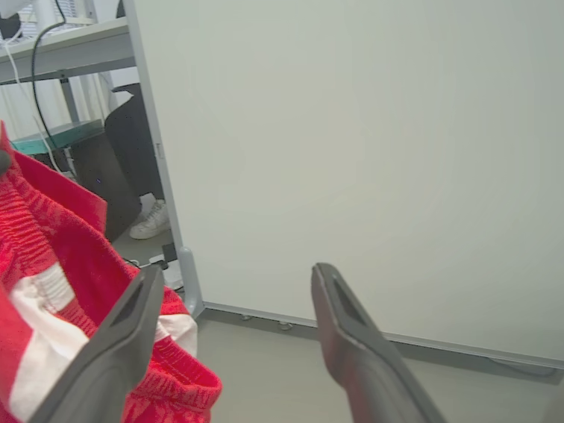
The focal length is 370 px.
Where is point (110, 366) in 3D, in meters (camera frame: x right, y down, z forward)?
(-0.035, 0.032, 0.069)

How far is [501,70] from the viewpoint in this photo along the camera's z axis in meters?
0.604

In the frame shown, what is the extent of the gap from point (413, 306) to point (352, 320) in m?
0.767

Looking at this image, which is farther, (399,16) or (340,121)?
(340,121)

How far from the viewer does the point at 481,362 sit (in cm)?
84.7

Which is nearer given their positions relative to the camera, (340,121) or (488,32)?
(488,32)

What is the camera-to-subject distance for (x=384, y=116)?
26.49 inches

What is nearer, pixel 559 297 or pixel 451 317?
pixel 559 297

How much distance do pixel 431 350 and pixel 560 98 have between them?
0.577 m

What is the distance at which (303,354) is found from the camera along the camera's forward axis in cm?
88.3

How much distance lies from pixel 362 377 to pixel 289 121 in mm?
684

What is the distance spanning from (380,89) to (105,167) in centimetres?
129.3

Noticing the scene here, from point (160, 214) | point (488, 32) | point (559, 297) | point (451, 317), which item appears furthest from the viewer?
point (160, 214)

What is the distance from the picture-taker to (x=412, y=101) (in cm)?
65.4

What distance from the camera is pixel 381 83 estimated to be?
2.155ft

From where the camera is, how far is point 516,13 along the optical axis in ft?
1.885

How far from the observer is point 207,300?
970mm

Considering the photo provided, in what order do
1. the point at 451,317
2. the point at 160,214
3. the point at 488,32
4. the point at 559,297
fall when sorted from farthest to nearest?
the point at 160,214, the point at 451,317, the point at 559,297, the point at 488,32

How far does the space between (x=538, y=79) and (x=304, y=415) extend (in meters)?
0.698

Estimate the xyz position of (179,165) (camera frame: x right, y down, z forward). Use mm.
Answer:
(-238, -107, 835)

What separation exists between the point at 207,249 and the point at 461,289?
0.561 metres

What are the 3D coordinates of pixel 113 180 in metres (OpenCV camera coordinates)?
(-0.768, -0.145, 1.598)

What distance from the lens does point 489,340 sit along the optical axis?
2.501 feet
